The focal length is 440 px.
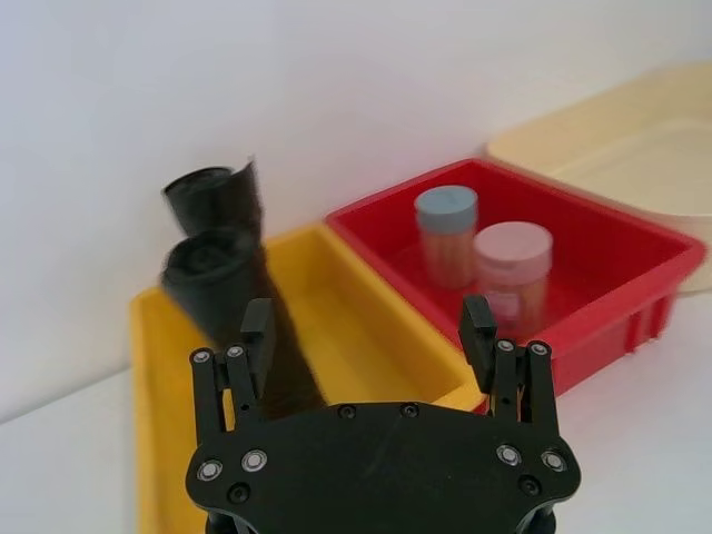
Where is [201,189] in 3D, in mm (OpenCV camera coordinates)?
(-96, -51, 273)

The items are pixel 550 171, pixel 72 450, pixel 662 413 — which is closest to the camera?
pixel 662 413

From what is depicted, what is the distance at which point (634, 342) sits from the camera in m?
0.29

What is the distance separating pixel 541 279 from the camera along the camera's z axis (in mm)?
294

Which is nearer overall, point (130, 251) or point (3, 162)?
point (3, 162)

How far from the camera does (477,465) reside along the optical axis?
3.82 inches

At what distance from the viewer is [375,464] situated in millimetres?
98

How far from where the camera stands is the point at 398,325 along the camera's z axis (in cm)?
29.3

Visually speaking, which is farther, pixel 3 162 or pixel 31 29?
pixel 3 162

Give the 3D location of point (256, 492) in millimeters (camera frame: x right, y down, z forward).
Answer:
(-21, 47, 93)

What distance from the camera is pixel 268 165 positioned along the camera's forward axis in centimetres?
38.9

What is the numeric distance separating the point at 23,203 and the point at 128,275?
92 mm

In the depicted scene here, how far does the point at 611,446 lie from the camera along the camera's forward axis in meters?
0.26

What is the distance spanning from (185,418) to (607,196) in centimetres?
46.8

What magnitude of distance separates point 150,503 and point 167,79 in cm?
28.6

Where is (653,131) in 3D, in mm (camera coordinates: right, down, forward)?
(389, -184, 569)

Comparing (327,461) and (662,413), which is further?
(662,413)

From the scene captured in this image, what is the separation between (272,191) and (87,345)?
0.21m

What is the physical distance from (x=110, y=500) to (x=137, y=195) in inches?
8.88

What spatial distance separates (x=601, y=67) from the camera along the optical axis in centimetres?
50.7

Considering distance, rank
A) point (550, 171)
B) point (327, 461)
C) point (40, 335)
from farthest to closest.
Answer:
point (550, 171), point (40, 335), point (327, 461)

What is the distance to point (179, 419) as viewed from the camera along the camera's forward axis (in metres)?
0.30
